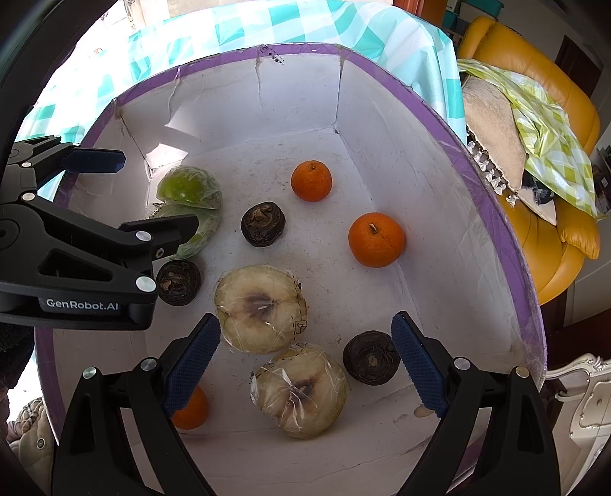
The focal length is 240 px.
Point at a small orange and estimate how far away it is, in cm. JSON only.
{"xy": [376, 240], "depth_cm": 16.7}
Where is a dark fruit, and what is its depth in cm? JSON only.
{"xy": [372, 360], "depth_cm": 14.4}
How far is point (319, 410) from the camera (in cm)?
12.6
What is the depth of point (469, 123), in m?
0.45
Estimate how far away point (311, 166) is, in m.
0.20
